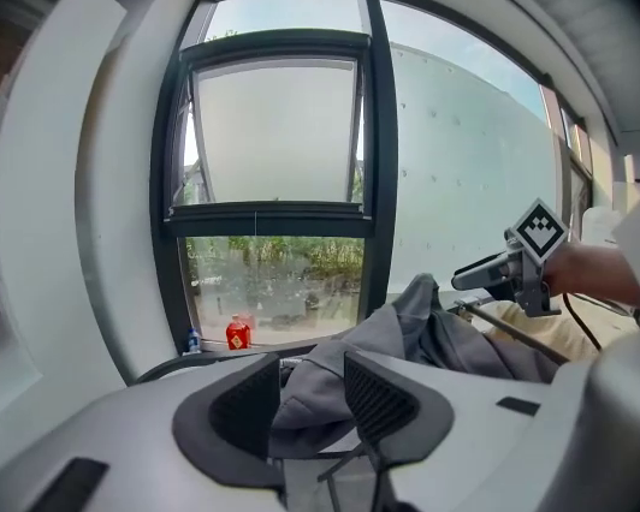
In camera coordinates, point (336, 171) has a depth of 32.4 inches.
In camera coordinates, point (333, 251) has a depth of 30.3 inches.
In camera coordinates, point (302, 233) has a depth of 26.5 inches.
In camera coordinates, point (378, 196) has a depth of 24.5 inches.
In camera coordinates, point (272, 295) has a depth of 32.2 inches.
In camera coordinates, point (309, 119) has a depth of 28.7 inches.
